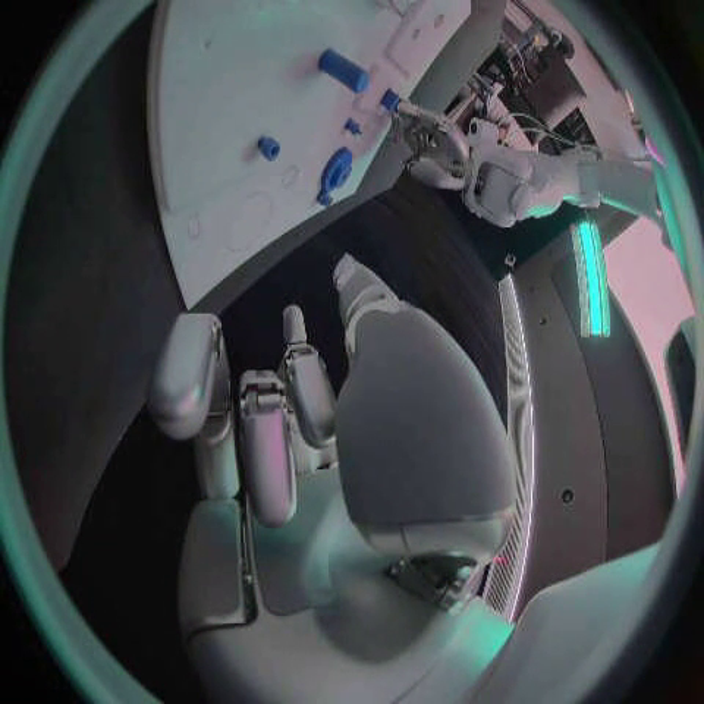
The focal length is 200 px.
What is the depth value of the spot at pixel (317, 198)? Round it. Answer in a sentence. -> The depth of the spot at pixel (317, 198) is 28 cm.
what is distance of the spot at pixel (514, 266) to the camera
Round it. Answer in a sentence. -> The spot at pixel (514, 266) lies at roughly 218 cm from the camera.
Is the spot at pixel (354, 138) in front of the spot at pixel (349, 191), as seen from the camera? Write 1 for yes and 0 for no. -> 1
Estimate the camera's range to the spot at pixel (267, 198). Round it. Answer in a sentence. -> The spot at pixel (267, 198) appears at a camera distance of 18 cm.
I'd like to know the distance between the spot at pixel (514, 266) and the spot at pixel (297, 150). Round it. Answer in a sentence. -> distance from the spot at pixel (514, 266) to the spot at pixel (297, 150) is roughly 332 cm
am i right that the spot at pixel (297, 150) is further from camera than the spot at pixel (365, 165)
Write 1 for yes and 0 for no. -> 0
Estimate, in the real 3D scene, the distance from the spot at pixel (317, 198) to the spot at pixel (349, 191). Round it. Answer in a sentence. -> The spot at pixel (317, 198) and the spot at pixel (349, 191) are 14 cm apart.
